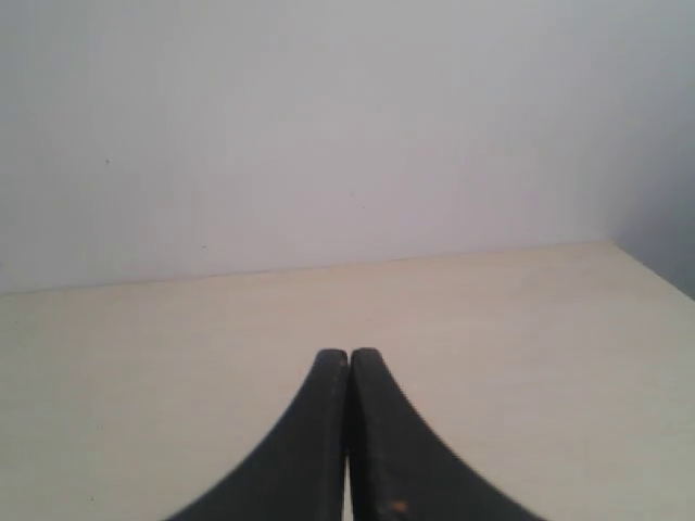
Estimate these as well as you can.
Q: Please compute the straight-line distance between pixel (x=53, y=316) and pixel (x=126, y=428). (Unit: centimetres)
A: ~22.6cm
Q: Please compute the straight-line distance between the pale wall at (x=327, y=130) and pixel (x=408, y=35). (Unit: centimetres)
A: ~13.3cm
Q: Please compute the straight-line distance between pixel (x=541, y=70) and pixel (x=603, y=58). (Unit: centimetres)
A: ~6.8cm
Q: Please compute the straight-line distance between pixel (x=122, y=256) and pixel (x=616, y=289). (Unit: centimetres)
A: ~58.6cm
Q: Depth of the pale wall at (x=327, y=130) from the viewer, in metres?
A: About 0.608m from the camera.
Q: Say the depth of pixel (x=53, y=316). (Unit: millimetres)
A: 586mm or so.
